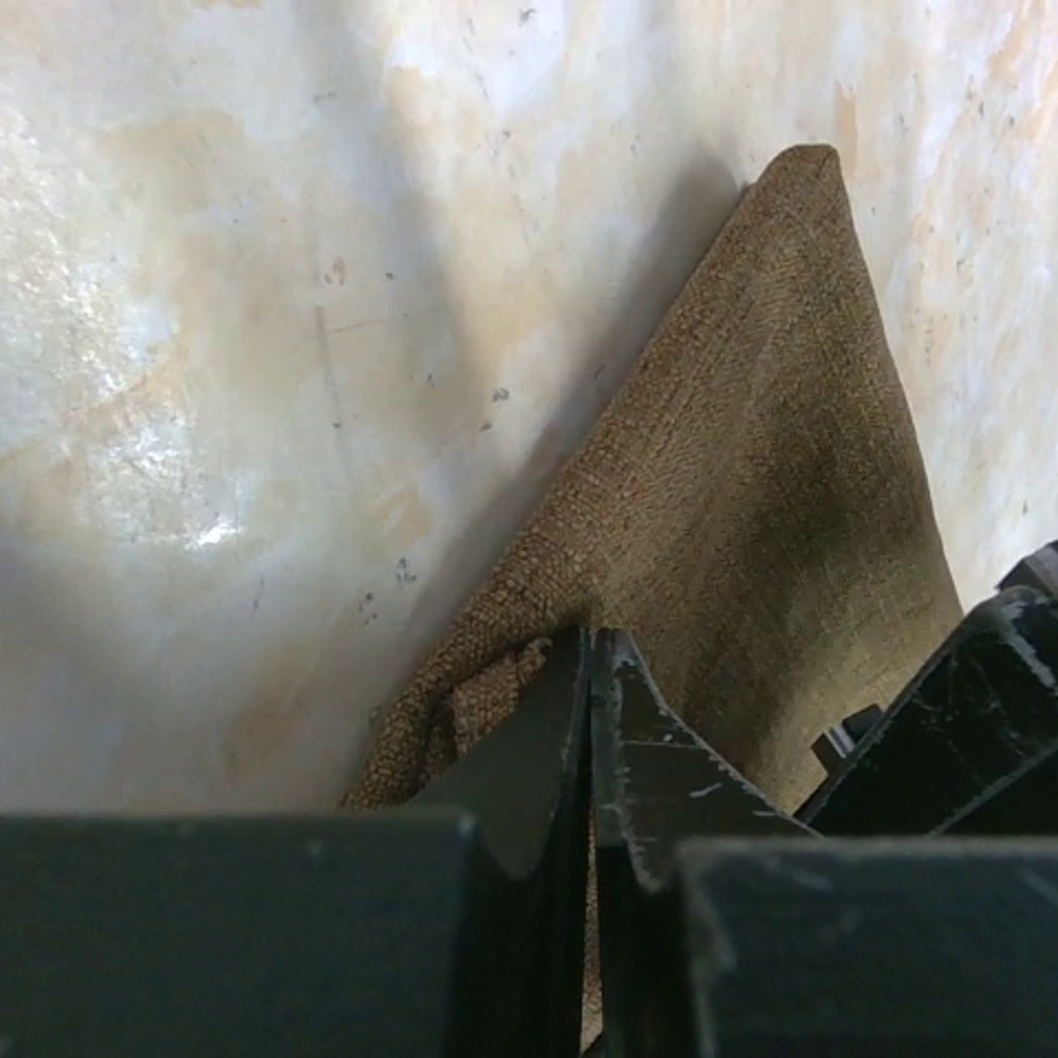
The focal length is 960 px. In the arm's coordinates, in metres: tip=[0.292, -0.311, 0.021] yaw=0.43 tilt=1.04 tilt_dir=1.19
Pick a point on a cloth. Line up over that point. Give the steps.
Cloth: at (730, 534)
Where the gripper would land: (553, 640)
Offset right in the image ≈ 0.046 m
Offset up in the image ≈ 0.010 m
Image right, in the arm's axes = (cos(yaw), sin(yaw)) = (cos(0.43), sin(0.43)) = (0.909, 0.417)
Image up, in the arm's axes = (-sin(yaw), cos(yaw)) = (-0.417, 0.909)
Move = offset right · image right + offset up · image up = 0.046 · (0.909, 0.417) + 0.010 · (-0.417, 0.909) = (0.038, 0.028) m
Target = tip + move = (0.292, -0.311) + (0.038, 0.028) = (0.330, -0.283) m
Distance to move = √(0.038² + 0.028²) = 0.047 m
Lined up before moving (within 0.02 m)? 0.047 ≥ 0.02, so no
